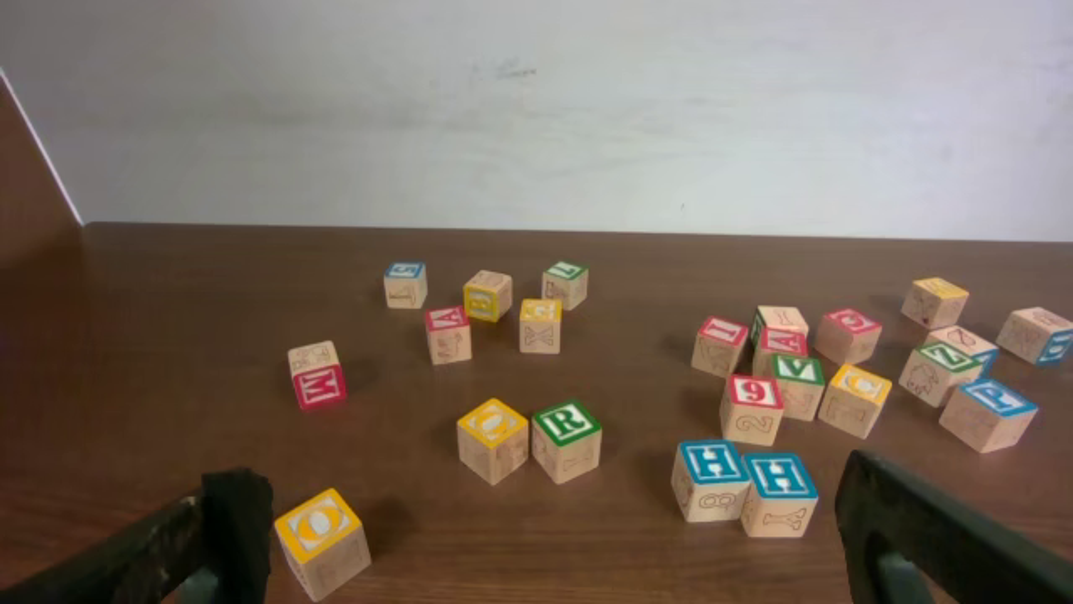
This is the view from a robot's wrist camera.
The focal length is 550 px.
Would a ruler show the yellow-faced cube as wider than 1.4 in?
Yes

